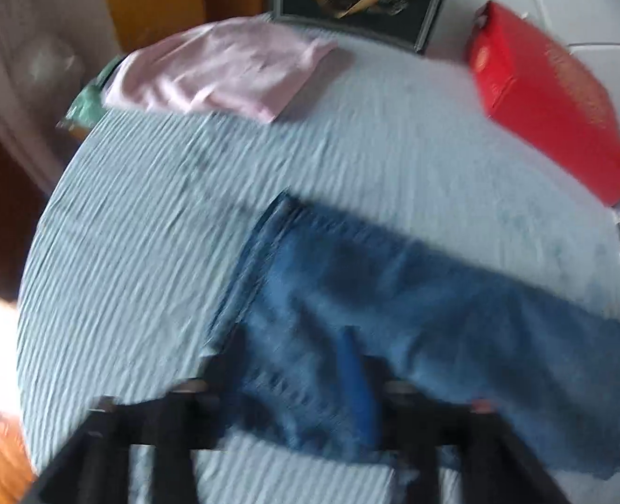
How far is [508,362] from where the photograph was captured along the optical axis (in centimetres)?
20.8

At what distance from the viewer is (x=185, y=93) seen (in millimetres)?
280

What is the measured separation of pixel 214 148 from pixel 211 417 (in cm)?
25.4

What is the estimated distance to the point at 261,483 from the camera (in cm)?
15.6

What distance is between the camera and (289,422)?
6.94 inches

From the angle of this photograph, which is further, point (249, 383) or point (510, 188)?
point (510, 188)

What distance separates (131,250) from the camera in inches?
8.39

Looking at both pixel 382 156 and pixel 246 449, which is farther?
pixel 382 156

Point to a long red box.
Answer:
(549, 102)

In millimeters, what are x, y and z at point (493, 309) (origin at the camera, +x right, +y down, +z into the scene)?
(176, 54, 230)

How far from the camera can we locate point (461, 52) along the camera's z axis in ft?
1.50

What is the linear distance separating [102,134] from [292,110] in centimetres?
23.8

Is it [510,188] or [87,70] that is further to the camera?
[87,70]

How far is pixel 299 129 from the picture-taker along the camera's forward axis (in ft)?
0.94

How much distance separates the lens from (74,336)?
176 millimetres

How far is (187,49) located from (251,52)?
95 millimetres

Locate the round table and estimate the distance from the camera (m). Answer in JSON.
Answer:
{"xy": [143, 242], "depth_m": 0.217}

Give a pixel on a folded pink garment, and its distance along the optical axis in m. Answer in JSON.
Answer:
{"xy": [223, 74], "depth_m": 0.291}

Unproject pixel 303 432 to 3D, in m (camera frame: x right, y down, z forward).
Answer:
(-0.002, 0.126, 0.173)

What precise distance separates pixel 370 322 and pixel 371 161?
161mm
